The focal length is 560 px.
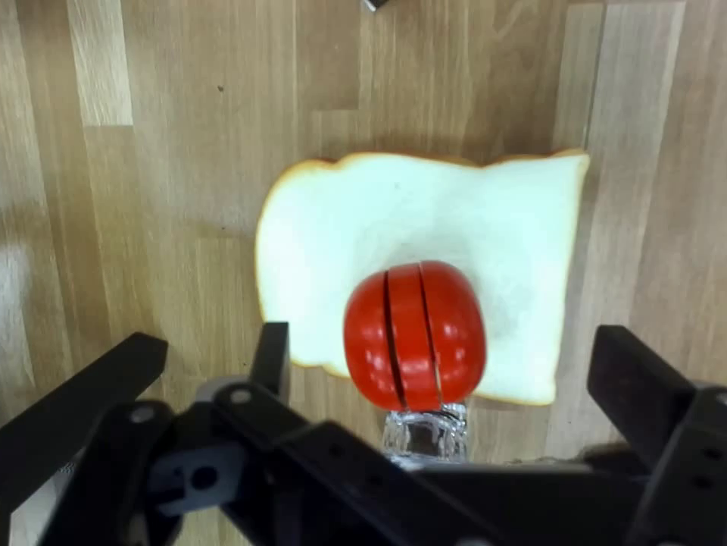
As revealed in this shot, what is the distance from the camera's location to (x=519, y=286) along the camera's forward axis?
22.2 cm

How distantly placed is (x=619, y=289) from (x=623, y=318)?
0.013m

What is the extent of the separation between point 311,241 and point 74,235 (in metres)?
0.129

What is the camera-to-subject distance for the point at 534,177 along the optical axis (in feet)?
0.684

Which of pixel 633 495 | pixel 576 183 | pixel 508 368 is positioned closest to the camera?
pixel 633 495

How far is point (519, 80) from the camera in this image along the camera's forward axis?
0.220 meters

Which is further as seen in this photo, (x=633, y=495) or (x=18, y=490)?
(x=18, y=490)

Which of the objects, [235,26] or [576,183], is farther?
[235,26]

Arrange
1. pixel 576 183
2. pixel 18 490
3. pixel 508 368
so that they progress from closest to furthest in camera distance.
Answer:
pixel 18 490
pixel 576 183
pixel 508 368

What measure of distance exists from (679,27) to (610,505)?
18.7 cm

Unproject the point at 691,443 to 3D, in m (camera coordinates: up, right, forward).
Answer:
(-0.029, 0.055, 0.096)

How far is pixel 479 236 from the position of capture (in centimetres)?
22.0

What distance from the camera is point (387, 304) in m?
0.183

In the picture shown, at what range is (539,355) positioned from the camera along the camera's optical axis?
22.7cm

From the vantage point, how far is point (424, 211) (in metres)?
0.221

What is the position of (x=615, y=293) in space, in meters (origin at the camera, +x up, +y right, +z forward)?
(-0.008, 0.106, 0.239)

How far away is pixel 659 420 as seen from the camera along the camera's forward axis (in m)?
0.130

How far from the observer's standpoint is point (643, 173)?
22.3cm

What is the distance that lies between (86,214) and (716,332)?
0.289 m

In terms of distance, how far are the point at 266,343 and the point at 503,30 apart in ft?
0.513

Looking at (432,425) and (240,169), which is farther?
(240,169)

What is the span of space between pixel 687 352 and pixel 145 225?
0.250m

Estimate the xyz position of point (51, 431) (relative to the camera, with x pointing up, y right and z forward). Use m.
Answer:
(-0.058, -0.114, 0.199)
